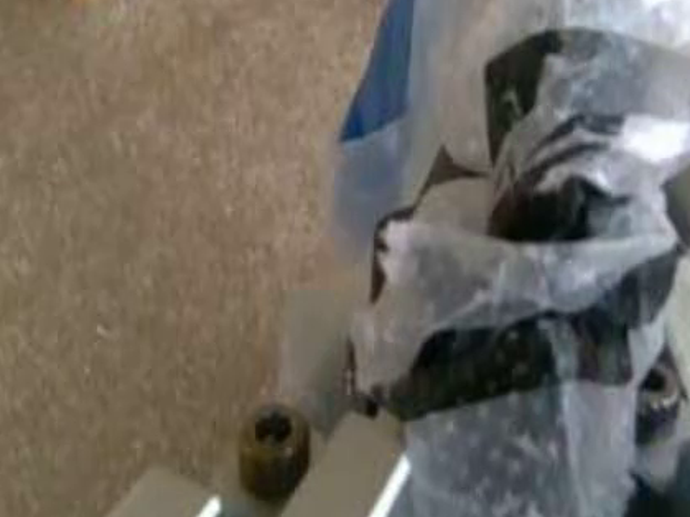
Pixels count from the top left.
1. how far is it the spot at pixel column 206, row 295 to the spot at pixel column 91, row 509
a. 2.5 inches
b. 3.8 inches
b
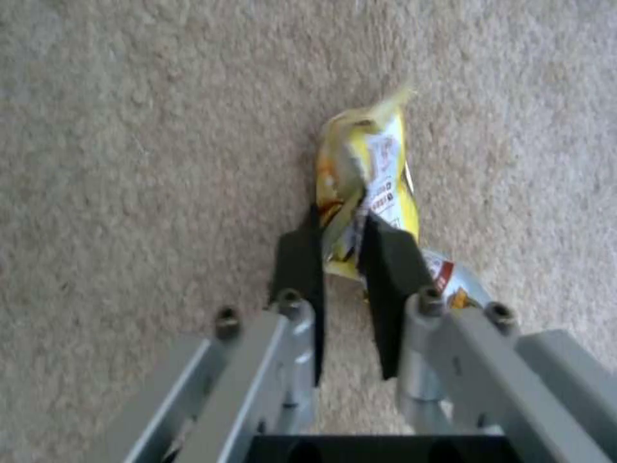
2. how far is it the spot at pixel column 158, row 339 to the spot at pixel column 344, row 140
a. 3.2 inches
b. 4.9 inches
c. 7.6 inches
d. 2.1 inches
a
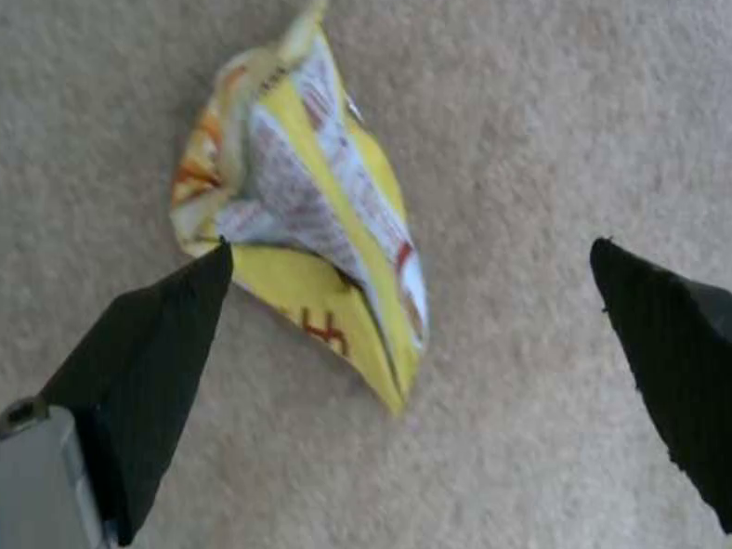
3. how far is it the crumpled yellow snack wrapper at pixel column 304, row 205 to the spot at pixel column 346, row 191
0.6 inches.
